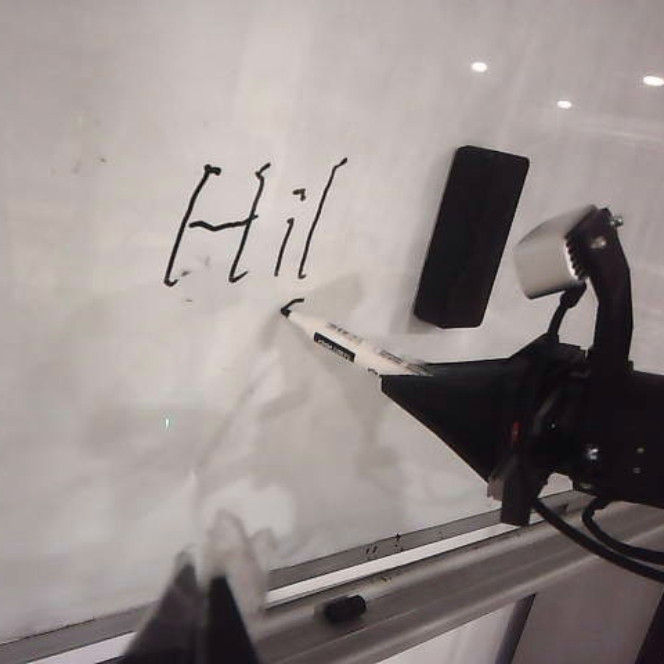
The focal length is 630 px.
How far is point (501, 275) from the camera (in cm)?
51.0
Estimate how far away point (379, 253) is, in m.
0.420
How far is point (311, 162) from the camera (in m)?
0.362
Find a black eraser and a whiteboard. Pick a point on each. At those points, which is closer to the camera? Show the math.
Black eraser: at (486, 179), depth ≈ 41.9 cm
Whiteboard: at (40, 415), depth ≈ 32.1 cm
Comparison: 32.1 < 41.9
Answer: whiteboard
